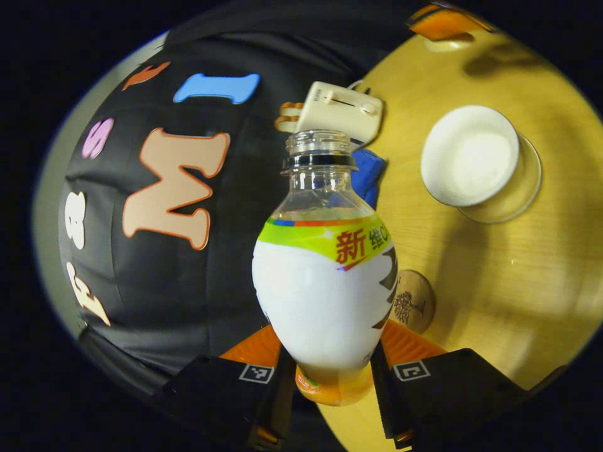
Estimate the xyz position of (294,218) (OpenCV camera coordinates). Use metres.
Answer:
(-0.003, -0.003, 0.078)

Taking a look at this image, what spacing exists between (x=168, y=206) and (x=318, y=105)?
1.898 ft

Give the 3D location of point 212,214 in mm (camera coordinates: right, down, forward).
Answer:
(-298, -44, 623)

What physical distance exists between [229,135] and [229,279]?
55.8 centimetres

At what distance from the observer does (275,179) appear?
66.5 centimetres

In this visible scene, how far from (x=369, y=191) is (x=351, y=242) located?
32.6 cm

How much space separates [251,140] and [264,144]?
0.047 meters

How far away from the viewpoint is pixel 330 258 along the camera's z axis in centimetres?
6.8

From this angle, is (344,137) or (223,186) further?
(223,186)

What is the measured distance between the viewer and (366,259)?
0.069 meters

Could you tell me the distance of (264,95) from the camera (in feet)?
1.988

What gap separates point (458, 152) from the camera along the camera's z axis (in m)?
0.144

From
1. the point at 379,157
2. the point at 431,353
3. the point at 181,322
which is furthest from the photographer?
the point at 181,322

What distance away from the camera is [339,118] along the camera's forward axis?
40.8cm

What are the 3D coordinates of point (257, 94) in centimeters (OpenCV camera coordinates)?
(-19.2, -56.2, 60.0)

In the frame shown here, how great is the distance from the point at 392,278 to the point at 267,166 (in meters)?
0.652

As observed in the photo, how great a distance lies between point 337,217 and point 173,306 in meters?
0.791

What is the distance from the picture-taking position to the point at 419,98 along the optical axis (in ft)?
0.808

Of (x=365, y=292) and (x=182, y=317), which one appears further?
(x=182, y=317)

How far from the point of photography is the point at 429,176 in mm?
158

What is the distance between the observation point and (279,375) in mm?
67

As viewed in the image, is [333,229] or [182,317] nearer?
[333,229]

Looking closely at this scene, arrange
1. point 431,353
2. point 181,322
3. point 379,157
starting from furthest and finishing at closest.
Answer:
point 181,322
point 379,157
point 431,353
